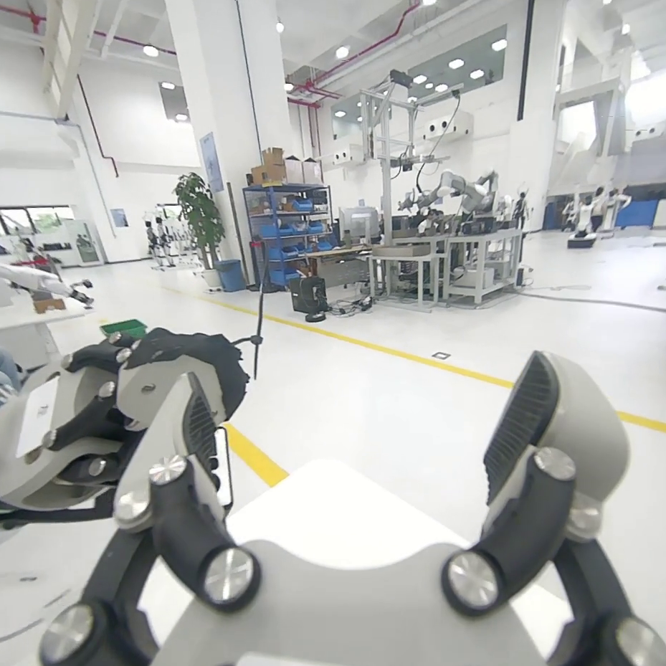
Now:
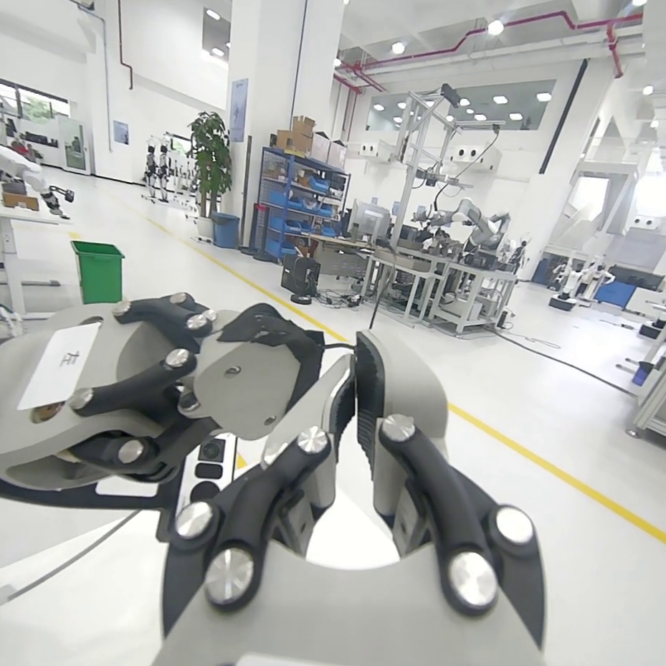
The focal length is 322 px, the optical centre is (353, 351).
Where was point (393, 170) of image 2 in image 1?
[370, 167]
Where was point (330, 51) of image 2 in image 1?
[278, 79]
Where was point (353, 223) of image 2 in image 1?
[343, 230]
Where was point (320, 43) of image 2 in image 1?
[267, 75]
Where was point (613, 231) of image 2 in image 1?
[615, 152]
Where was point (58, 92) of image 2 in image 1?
[59, 201]
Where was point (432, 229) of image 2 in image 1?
[424, 211]
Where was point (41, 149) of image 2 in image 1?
[58, 254]
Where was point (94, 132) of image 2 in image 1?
[97, 225]
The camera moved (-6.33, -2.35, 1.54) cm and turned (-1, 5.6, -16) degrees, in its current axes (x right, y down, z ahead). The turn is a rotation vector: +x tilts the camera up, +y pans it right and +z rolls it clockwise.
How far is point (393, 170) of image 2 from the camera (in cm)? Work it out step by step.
In image 1: (370, 167)
Lens distortion: small
Without the rotation = (370, 167) rotated by (1, -5.6, 16) degrees = (390, 169)
Disparity in x = 390 - 393 = -3 px, too small to triangulate
Depth by eye: about 562.8 cm
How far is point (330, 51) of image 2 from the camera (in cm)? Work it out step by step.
In image 1: (278, 79)
Lens distortion: small
Without the rotation = (278, 79) rotated by (1, -5.6, 16) degrees = (325, 50)
Disparity in x = 325 - 330 = -5 px, too small to triangulate
Depth by eye: about 475.6 cm
